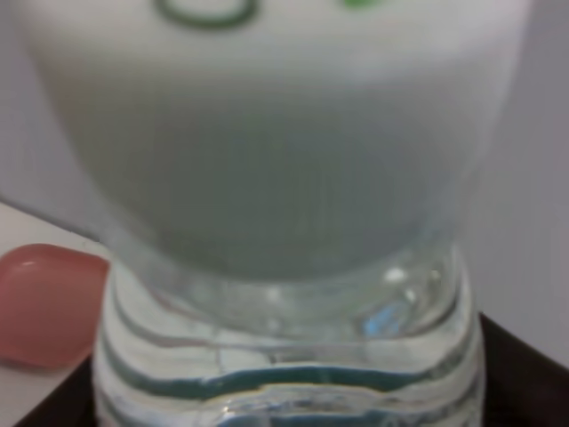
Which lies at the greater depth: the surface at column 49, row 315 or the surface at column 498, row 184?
surface at column 49, row 315

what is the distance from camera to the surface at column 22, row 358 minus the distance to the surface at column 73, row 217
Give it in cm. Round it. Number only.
-9

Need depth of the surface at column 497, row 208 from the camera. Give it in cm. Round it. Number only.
45

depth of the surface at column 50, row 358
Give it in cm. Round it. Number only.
51

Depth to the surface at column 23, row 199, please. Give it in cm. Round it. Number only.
60

